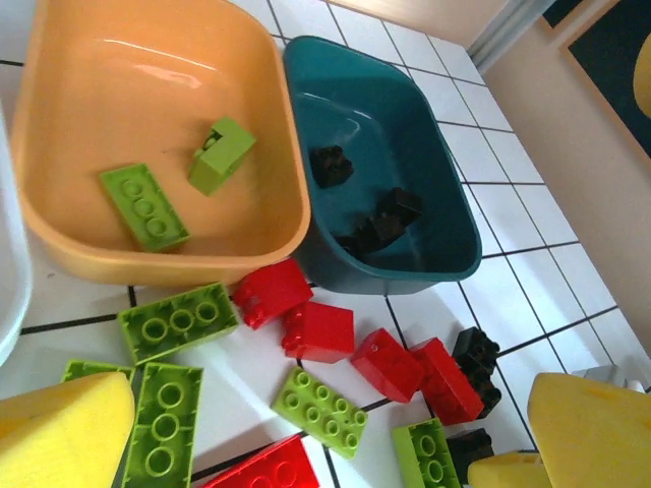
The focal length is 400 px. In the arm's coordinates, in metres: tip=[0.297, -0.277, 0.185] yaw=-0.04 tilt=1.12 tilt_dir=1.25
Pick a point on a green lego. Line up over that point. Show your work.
Green lego: at (306, 402)
Spot straight below the gripper: (179, 455)
Offset right in the image ≈ 0.077 m
Offset up in the image ≈ 0.037 m
Image right, in the arm's axes = (cos(yaw), sin(yaw)) = (cos(-0.04), sin(-0.04)) = (0.999, -0.040)
Image up, in the arm's axes = (-sin(yaw), cos(yaw)) = (0.040, 0.999)
Move = offset right × image right + offset up × image up = 0.077 × (0.999, -0.040) + 0.037 × (0.040, 0.999) = (0.078, 0.034) m
New position = tip + move = (0.297, -0.277) + (0.078, 0.034) = (0.375, -0.243) m
Length of the move = √(0.078² + 0.034²) = 0.085 m
Lined up before the move (within 0.02 m)? 0.085 ≥ 0.02, so no
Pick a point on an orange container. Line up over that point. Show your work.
Orange container: at (129, 80)
Spot straight below the gripper: (179, 455)
Offset right in the image ≈ -0.092 m
Offset up in the image ≈ 0.267 m
Image right, in the arm's axes = (cos(yaw), sin(yaw)) = (cos(-0.04), sin(-0.04)) = (0.999, -0.040)
Image up, in the arm's axes = (-sin(yaw), cos(yaw)) = (0.040, 0.999)
Move = offset right × image right + offset up × image up = -0.092 × (0.999, -0.040) + 0.267 × (0.040, 0.999) = (-0.081, 0.270) m
New position = tip + move = (0.297, -0.277) + (-0.081, 0.270) = (0.216, -0.007) m
Length of the move = √((-0.081)² + 0.270²) = 0.282 m
Lined up before the move (within 0.02 m)? 0.282 ≥ 0.02, so no
